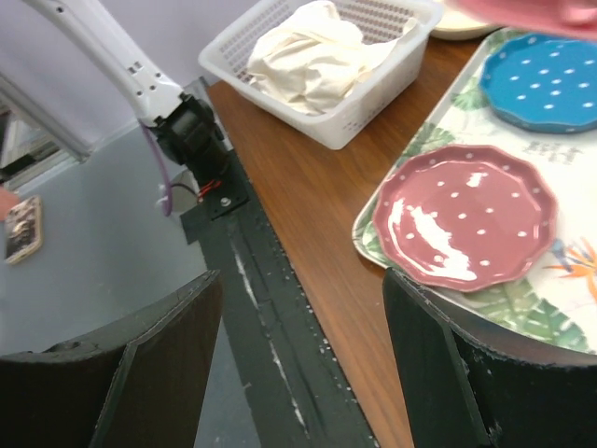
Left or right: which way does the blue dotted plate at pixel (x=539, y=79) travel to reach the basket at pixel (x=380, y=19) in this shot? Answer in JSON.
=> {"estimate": "left"}
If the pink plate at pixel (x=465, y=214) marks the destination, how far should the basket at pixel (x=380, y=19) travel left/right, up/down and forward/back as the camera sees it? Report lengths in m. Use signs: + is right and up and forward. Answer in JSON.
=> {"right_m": 0.068, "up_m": -0.321, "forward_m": -0.155}
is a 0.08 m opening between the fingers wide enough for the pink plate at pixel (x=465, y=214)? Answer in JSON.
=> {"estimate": false}
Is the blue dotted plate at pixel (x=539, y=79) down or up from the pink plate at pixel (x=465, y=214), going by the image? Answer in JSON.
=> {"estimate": "up"}
